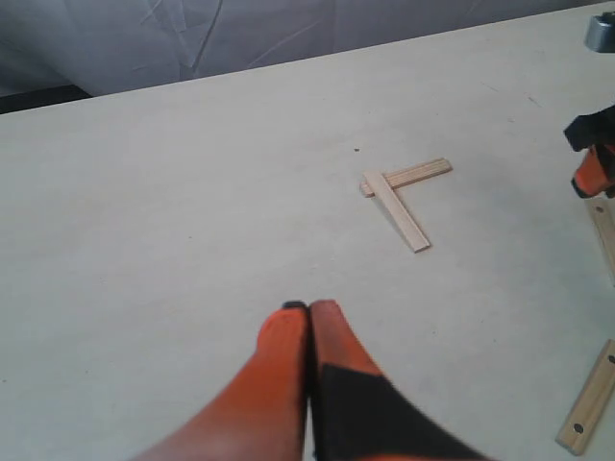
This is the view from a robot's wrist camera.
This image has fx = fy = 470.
Operator: how far till the fingertips are even with the wooden stick at pixel x=410, y=230
Measure in inches.
Robot: ~14.0 inches
Operator: Where does the wooden stick at pixel x=410, y=230 sit laterally compared with the fingertips, in inches?
Robot: right by 4.2 inches
